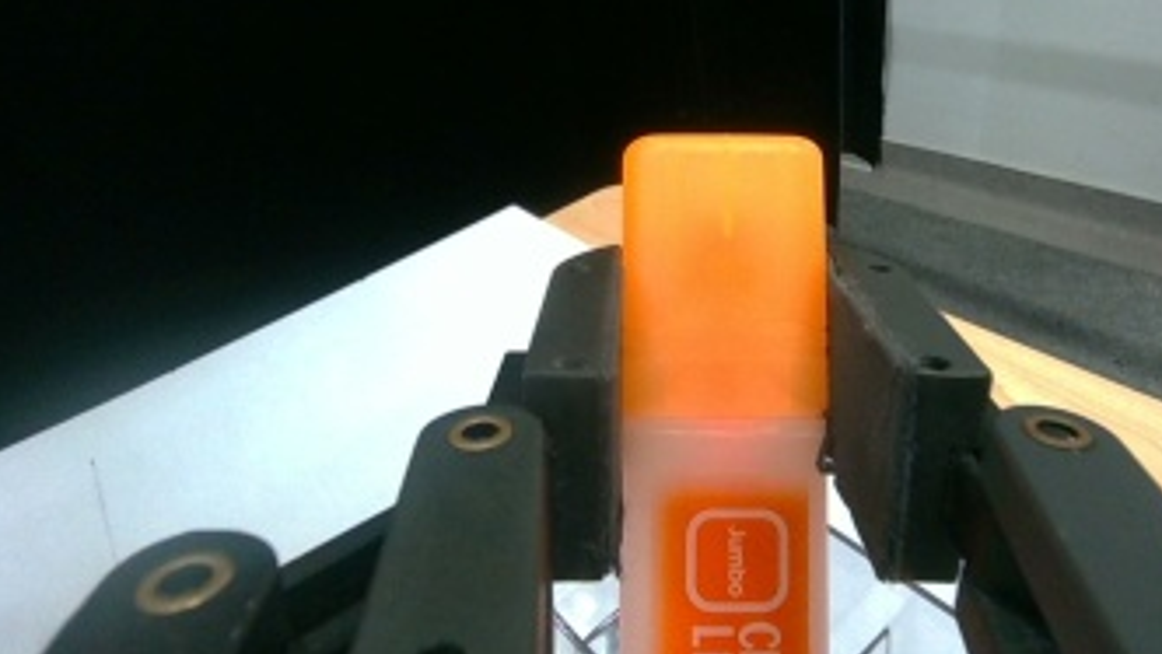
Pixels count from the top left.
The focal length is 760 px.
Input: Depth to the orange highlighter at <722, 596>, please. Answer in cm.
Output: 9.0
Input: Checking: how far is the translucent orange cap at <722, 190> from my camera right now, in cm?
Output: 9.4
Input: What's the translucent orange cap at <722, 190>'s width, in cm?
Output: 2.5
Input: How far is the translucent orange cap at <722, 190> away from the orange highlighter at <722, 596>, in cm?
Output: 4.9
